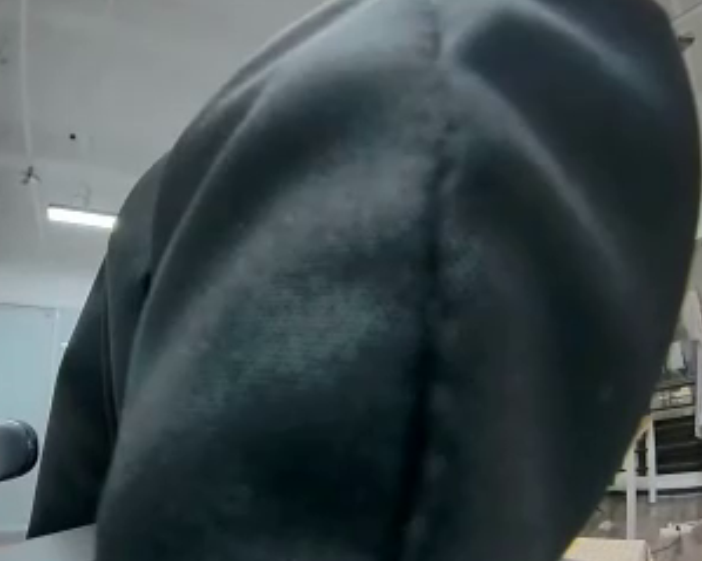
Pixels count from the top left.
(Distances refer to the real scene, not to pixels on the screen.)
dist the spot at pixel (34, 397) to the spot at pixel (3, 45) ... 10.1ft
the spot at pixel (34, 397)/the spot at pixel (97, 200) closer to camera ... the spot at pixel (34, 397)
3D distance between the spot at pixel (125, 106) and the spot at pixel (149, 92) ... 0.9ft
